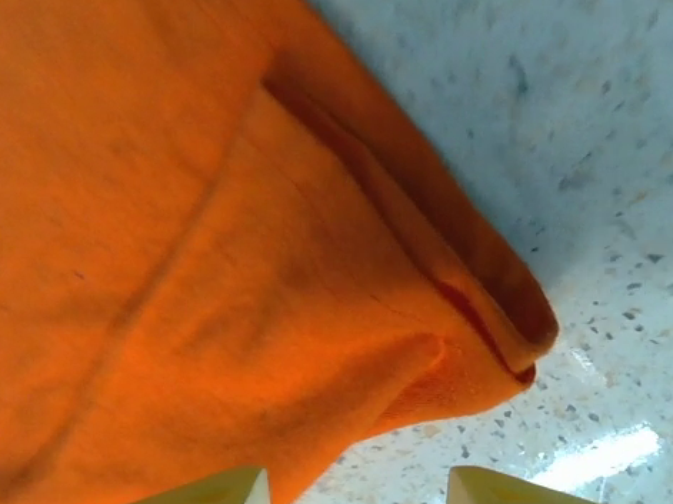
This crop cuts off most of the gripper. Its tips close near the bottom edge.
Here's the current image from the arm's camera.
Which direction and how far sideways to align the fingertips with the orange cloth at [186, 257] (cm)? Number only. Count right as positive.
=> -4.7
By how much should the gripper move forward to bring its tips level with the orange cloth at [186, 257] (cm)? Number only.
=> 7.6
